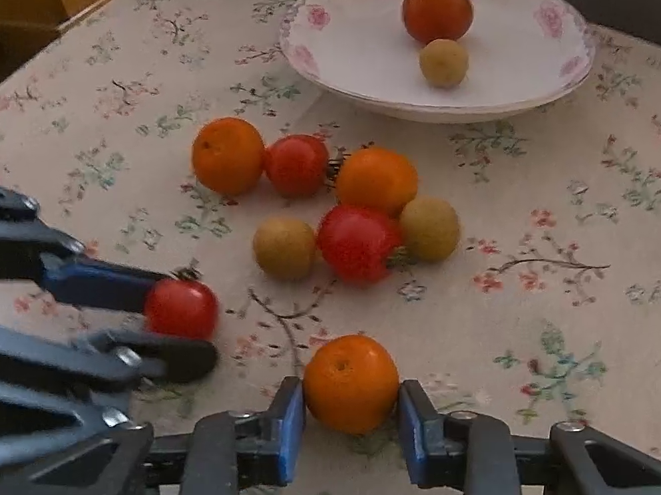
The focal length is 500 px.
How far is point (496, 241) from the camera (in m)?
0.206
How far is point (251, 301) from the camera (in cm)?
20.1
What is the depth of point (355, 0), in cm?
30.0
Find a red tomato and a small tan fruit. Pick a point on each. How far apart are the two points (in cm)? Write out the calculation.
Red tomato: at (360, 241), depth: about 18.5 cm
Small tan fruit: at (282, 241), depth: about 19.2 cm
Offset in the image plane: about 3.0 cm
Depth offset = 19.2 - 18.5 = 0.7 cm
Straight-line distance = sqrt(offset in the image plane^2 + depth offset^2) = sqrt(3.0^2 + 0.7^2) = 3.1 cm
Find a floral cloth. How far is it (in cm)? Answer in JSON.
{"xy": [626, 283], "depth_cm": 18.7}
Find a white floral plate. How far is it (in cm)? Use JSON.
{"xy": [530, 46], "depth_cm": 27.0}
